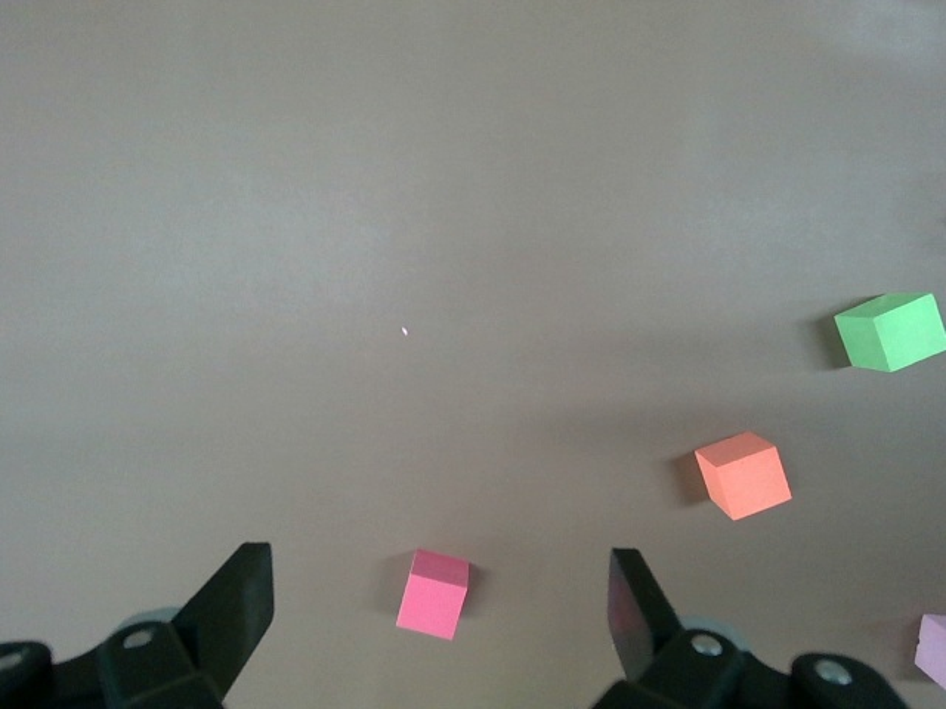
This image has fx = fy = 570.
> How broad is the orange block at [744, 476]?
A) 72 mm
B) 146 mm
A)
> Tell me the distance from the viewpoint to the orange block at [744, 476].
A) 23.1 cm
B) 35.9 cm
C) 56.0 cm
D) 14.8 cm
C)
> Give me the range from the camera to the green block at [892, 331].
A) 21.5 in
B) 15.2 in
A)
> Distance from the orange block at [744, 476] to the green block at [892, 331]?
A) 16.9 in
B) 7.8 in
B)
